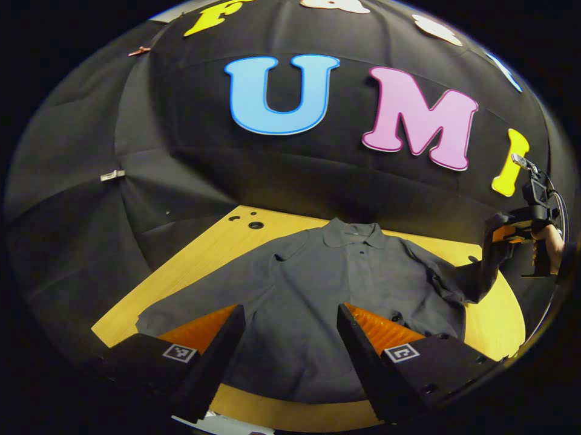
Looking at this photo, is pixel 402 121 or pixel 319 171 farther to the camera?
pixel 319 171

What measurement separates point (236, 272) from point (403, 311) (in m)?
0.381

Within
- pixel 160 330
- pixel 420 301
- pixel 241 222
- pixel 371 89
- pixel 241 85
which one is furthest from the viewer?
pixel 241 222

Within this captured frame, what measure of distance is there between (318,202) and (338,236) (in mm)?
151

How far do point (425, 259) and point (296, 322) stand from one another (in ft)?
1.460

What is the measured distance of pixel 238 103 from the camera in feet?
1.585

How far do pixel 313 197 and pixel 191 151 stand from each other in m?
0.502

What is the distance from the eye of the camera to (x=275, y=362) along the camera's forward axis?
22.0 cm

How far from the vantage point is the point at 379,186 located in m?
0.550

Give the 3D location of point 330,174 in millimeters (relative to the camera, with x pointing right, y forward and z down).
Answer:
(123, 572, -151)

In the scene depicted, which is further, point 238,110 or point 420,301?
point 238,110

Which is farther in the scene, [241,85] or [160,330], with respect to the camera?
[241,85]

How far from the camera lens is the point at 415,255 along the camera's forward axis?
503 millimetres

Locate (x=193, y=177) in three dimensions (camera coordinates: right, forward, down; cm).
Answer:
(-38.9, 70.1, -18.7)

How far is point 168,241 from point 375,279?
0.779 m

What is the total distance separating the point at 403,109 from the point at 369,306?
1.824 feet

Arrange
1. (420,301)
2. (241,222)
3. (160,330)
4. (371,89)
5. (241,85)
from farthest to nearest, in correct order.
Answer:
(241,222), (241,85), (371,89), (420,301), (160,330)

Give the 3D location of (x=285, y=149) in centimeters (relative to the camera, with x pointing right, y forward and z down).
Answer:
(-1.4, 55.5, -23.4)

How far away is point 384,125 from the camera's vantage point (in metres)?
0.421

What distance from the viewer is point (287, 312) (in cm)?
32.5

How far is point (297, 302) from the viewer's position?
13.80 inches

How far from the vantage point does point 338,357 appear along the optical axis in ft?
0.747

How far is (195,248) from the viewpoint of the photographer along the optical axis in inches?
19.91
